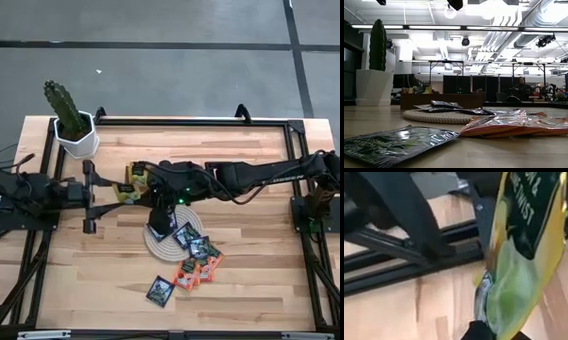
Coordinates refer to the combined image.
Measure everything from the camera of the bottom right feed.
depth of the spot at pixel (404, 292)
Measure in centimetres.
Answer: 53.3 cm
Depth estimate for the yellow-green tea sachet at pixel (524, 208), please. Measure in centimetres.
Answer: 9.6 cm
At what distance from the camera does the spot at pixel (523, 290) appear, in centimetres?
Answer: 9.2 cm
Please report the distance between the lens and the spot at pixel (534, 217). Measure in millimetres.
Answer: 92 mm
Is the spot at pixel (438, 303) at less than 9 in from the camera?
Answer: no
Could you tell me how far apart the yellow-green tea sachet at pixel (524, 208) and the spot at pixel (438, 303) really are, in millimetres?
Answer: 413 mm
